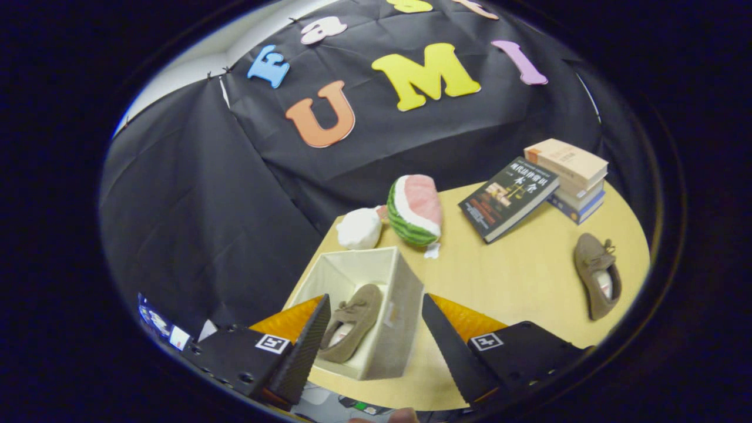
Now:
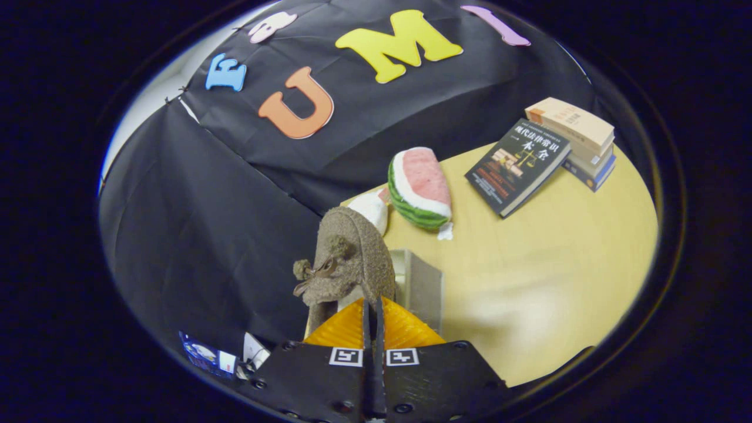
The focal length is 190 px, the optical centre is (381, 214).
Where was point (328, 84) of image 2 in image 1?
[354, 101]
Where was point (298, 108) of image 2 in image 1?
[322, 118]
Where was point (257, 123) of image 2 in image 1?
[281, 123]
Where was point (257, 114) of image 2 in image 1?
[283, 115]
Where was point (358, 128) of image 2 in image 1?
[371, 148]
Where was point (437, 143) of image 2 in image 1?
[438, 176]
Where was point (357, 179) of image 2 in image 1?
[357, 197]
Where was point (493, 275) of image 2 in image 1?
[471, 293]
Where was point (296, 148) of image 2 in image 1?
[310, 155]
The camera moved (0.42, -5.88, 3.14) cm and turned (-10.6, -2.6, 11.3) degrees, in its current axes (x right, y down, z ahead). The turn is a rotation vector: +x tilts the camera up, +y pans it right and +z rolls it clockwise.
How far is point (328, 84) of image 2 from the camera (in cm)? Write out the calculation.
In image 1: (354, 101)
Lens distortion: too large to triangulate
Depth by eye ≈ 52.7 cm
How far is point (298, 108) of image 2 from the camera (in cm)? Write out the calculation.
In image 1: (322, 118)
Lens distortion: too large to triangulate
Depth by eye ≈ 61.2 cm
